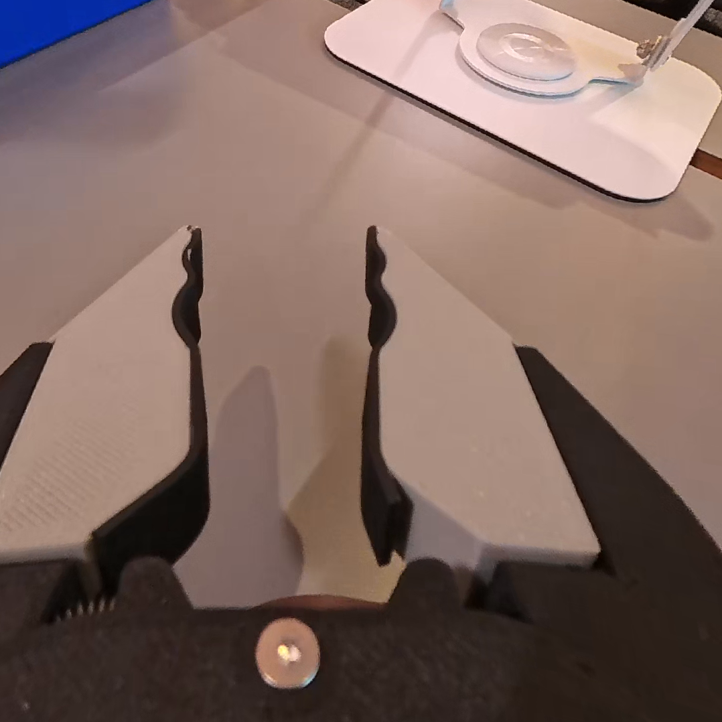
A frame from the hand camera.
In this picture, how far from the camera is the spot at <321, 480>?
19.2 centimeters
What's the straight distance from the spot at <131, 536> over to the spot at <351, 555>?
12.5 centimeters
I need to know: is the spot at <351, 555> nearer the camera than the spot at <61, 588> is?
No
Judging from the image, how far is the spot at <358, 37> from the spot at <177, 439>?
33.8 centimeters
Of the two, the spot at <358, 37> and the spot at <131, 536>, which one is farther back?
The spot at <358, 37>
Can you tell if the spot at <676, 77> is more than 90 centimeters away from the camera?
No
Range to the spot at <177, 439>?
7.5 centimeters
